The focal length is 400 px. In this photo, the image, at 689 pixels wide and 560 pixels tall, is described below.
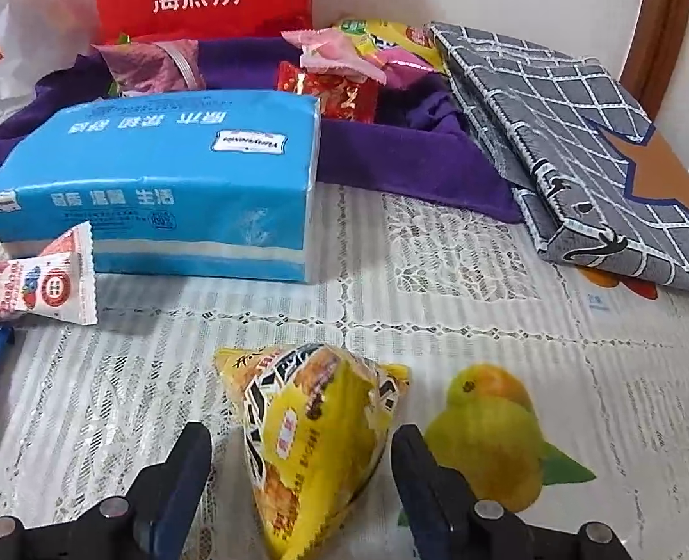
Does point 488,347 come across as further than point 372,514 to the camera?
Yes

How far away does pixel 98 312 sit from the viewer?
0.489 ft

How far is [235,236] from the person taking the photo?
0.147 m

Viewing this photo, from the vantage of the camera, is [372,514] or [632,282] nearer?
[372,514]

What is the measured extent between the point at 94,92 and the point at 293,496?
1.272 feet

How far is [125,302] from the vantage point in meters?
0.154

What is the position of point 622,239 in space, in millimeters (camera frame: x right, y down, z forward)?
(162, -29, 187)

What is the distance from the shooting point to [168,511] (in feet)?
0.218

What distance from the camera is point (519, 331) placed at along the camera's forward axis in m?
0.170

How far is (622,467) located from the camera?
128mm

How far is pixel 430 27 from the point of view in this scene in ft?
1.099

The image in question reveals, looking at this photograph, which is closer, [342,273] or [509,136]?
[342,273]

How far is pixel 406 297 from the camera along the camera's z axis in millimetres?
175

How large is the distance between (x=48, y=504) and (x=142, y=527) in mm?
73

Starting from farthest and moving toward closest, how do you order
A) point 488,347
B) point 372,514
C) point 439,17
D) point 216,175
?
point 439,17, point 488,347, point 216,175, point 372,514

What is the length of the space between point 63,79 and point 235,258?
0.284 metres

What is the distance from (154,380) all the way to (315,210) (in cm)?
12.1

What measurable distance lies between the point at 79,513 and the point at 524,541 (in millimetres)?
131

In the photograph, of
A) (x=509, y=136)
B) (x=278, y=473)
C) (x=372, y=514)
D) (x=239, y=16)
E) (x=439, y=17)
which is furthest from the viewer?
(x=439, y=17)

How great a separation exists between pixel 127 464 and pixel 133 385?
1.24 inches

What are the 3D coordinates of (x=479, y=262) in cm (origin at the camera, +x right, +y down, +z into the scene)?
(7.0, -1.1, 19.8)

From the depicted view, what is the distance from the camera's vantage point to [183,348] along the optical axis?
0.470 ft

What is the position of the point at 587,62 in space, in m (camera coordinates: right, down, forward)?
(0.289, -0.264, 0.346)
